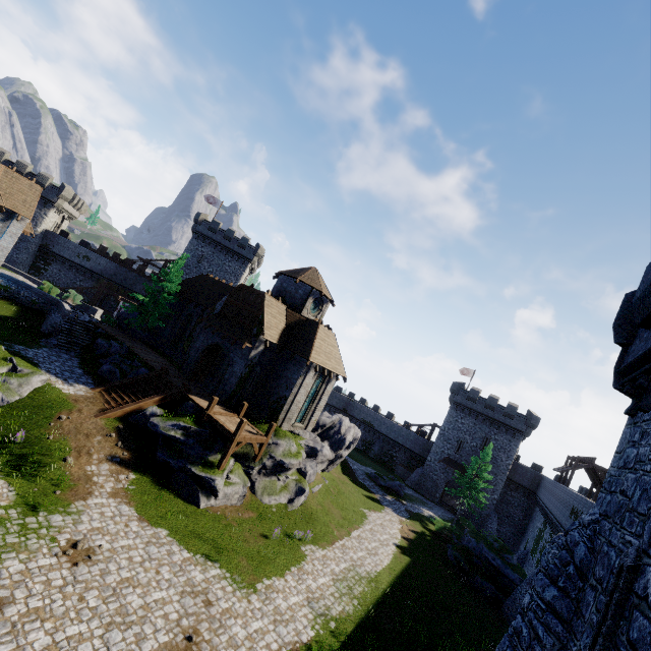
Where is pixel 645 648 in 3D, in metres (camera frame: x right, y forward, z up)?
(4.43, 4.50, -4.47)

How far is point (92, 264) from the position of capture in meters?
49.5

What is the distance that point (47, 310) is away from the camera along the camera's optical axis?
28500mm

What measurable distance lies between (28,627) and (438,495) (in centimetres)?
4718

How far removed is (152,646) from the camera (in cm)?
1009

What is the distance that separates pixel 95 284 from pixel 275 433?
43.9m

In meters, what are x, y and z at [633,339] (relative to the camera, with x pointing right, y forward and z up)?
(9.14, 9.66, -0.41)

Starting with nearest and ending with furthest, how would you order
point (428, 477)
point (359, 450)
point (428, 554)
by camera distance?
point (428, 554)
point (428, 477)
point (359, 450)

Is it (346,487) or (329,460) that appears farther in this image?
(346,487)

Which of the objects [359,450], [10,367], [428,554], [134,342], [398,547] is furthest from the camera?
[359,450]

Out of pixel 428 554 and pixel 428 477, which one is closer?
pixel 428 554

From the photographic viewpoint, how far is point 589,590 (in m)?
7.03

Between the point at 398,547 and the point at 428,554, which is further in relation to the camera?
the point at 428,554

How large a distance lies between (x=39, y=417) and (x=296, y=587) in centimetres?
1568

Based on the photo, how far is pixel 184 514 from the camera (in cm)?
1688

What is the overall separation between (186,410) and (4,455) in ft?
29.5

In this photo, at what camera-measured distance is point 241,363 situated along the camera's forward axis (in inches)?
965

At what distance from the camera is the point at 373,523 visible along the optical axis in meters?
27.8

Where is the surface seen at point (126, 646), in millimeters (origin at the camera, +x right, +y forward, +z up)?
(-5961, 9758, -9621)

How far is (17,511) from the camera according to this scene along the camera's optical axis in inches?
487

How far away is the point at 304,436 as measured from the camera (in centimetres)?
2727

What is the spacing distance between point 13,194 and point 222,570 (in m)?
35.8

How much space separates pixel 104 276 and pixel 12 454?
140 ft
